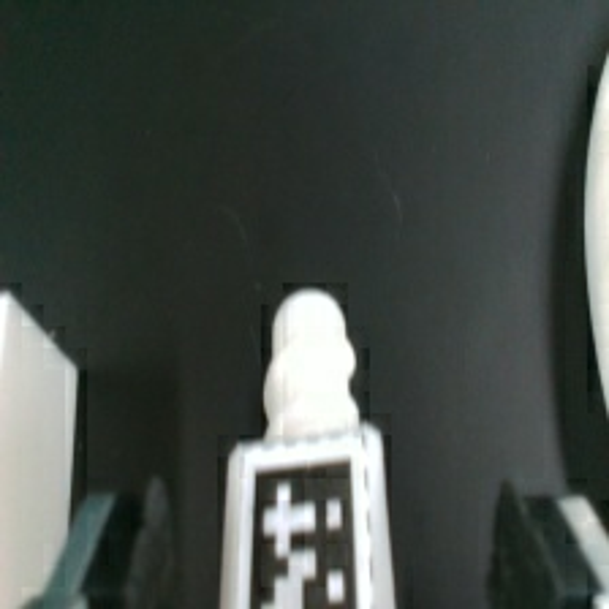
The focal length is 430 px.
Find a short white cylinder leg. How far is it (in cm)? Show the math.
Position in the image: (311, 409)
Opposite edges: (235, 449), (379, 449)
Size in pixels = 379 - 235 = 144 px
Real size ≈ 2.9 cm
Distance from the camera = focal length * real size / size in pixels = 430 * 2.9 / 144 = 8.7 cm
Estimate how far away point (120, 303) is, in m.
0.146
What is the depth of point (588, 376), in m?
0.115
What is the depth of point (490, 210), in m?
0.133
